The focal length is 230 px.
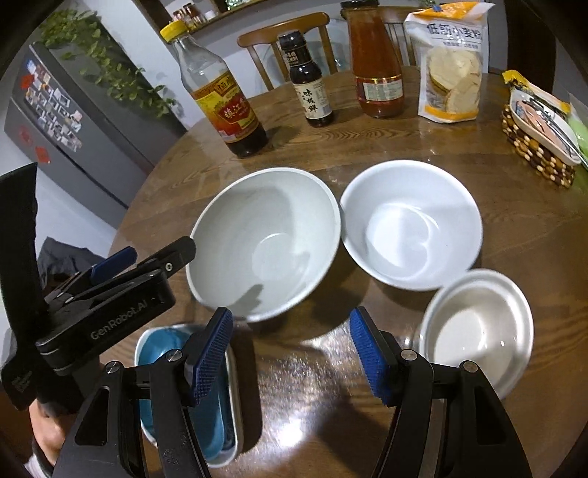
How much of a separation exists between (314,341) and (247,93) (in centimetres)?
139.0

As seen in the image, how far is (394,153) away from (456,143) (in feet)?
0.319

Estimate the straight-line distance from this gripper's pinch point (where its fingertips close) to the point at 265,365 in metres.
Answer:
0.089

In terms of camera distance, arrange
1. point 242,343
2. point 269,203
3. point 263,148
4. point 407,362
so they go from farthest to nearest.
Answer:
point 263,148, point 269,203, point 242,343, point 407,362

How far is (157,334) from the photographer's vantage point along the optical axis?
0.661 feet

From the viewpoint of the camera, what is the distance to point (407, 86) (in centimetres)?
30.0

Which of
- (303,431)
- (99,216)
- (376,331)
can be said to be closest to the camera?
(376,331)

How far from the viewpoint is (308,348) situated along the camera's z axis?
17.9 centimetres

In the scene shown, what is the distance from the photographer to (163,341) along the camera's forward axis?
0.664 ft

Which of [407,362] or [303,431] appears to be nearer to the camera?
[407,362]

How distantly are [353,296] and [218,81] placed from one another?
0.291 metres

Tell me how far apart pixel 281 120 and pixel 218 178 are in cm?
15.4

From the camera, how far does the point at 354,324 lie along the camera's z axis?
110 millimetres

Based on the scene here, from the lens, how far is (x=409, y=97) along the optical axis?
282mm

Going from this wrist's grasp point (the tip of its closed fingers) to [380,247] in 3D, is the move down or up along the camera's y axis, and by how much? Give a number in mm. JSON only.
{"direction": "up", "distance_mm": 40}

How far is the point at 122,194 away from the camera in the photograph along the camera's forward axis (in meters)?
1.075

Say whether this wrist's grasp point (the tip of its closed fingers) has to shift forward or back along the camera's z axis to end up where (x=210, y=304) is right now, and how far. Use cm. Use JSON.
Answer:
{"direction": "forward", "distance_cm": 4.0}

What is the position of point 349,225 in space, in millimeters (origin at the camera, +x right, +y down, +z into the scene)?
(45, -20, 171)

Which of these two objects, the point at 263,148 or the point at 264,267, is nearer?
the point at 264,267

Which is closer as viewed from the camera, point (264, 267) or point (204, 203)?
point (264, 267)

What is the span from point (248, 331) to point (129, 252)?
0.139 metres

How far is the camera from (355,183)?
178 mm

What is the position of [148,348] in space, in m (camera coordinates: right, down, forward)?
(-0.163, 0.110, 0.202)

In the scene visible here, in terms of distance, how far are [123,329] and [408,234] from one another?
221mm

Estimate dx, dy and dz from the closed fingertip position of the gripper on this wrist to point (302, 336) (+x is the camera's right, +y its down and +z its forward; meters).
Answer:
(0.008, 0.038, 0.057)

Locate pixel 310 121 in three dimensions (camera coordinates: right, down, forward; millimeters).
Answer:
(28, -197, 304)

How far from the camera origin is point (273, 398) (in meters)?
0.168
